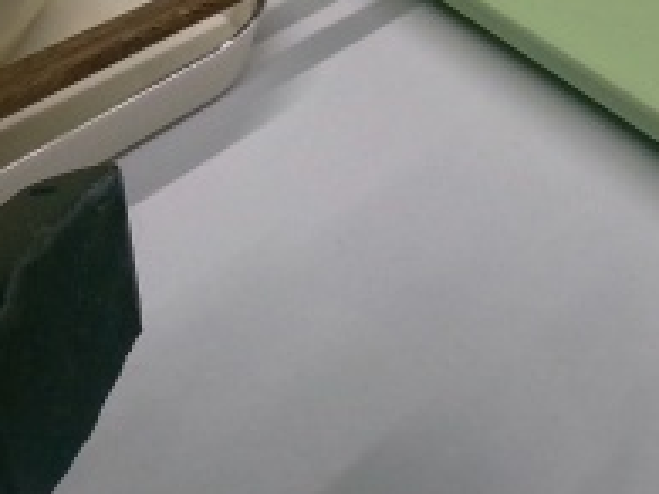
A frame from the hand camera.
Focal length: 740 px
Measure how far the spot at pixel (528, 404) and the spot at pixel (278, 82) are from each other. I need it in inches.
approx. 4.3 inches
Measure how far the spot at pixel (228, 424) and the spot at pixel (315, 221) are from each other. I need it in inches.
approx. 2.0 inches
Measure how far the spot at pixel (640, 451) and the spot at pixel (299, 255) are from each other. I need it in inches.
approx. 3.1 inches
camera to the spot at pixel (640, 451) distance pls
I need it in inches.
approx. 5.0 inches
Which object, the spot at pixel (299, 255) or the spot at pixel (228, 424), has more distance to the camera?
the spot at pixel (299, 255)
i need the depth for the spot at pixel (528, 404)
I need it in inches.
approx. 5.3 inches
